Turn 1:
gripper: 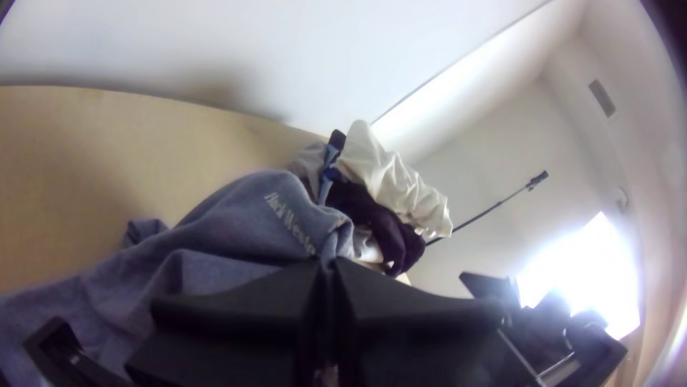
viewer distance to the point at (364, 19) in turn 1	468 millimetres
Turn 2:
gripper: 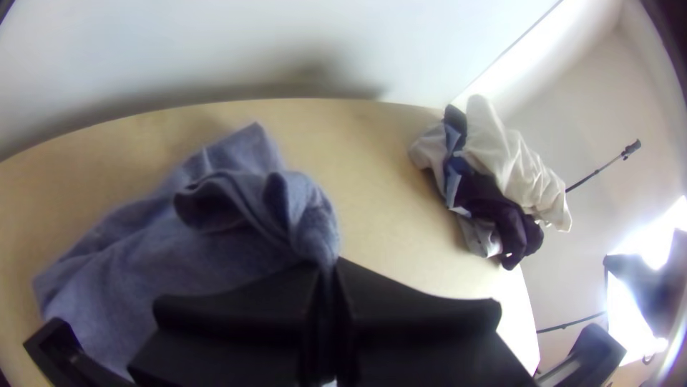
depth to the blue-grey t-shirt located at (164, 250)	169 millimetres
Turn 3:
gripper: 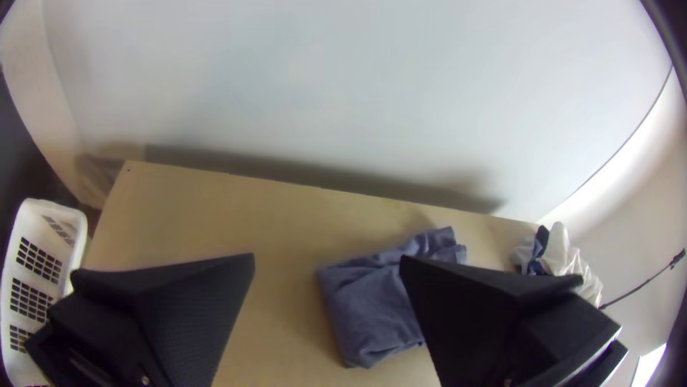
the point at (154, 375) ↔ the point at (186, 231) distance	394 millimetres
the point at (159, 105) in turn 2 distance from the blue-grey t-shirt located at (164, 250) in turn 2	325 millimetres
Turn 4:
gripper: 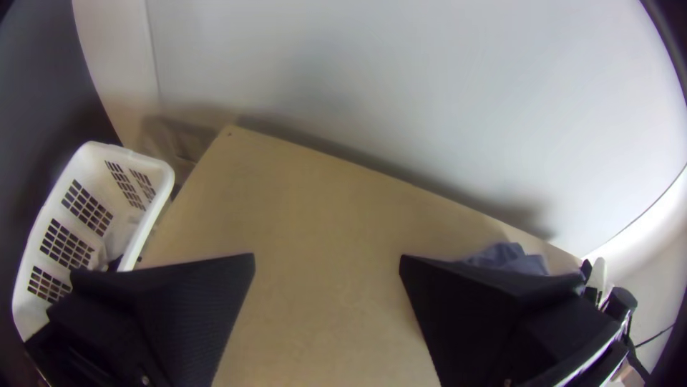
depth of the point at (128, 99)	693 millimetres
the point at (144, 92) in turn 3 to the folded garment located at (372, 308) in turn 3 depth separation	56 millimetres
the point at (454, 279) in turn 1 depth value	1466 millimetres
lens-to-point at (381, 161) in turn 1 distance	433 millimetres
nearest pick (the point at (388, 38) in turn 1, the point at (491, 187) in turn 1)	the point at (388, 38) in turn 1
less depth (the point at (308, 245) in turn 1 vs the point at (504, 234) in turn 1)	the point at (308, 245) in turn 1
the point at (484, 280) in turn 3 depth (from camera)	55 millimetres
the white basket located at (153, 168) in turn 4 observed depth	385 millimetres
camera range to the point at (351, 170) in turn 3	627 millimetres
